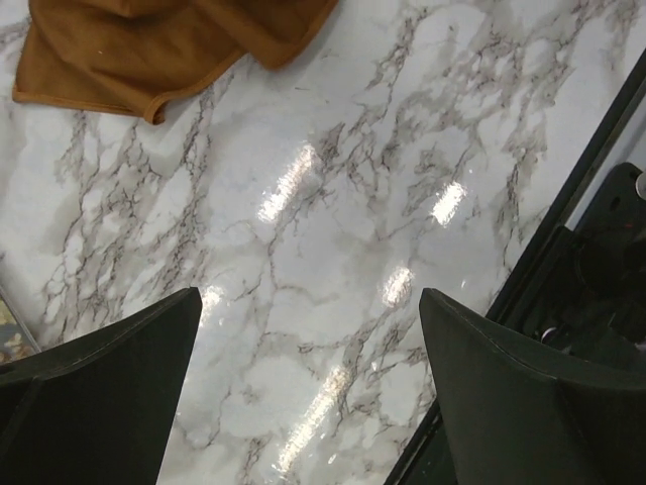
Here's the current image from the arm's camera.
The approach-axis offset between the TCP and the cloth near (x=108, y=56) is 9.4 in.
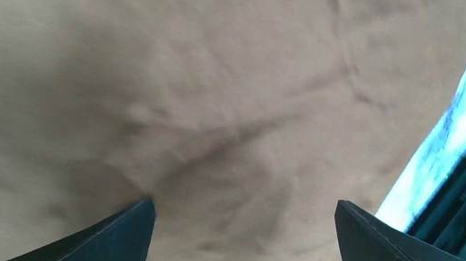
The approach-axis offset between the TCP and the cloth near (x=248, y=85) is 1.8 in.
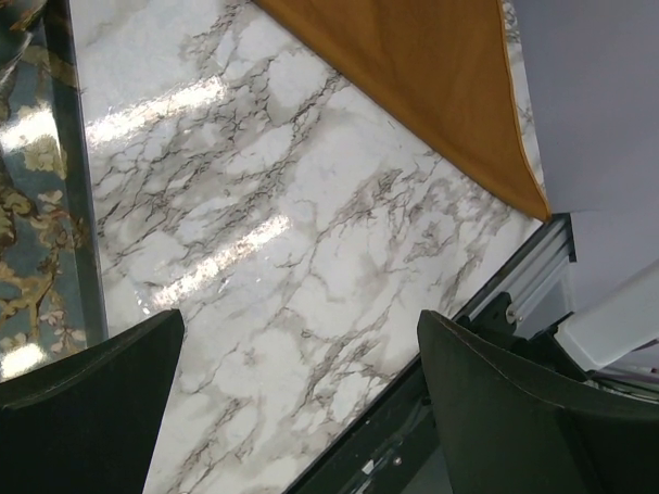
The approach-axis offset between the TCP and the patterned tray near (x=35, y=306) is 2.7 in.
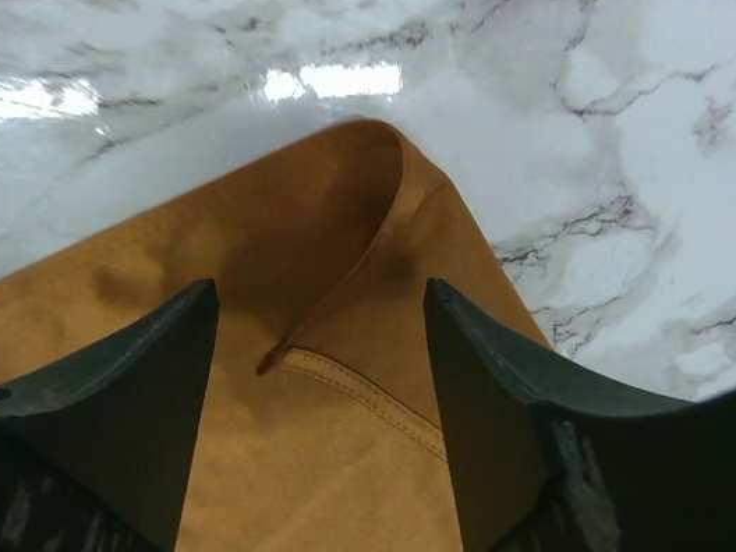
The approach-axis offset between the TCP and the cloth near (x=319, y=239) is 0.8 in.
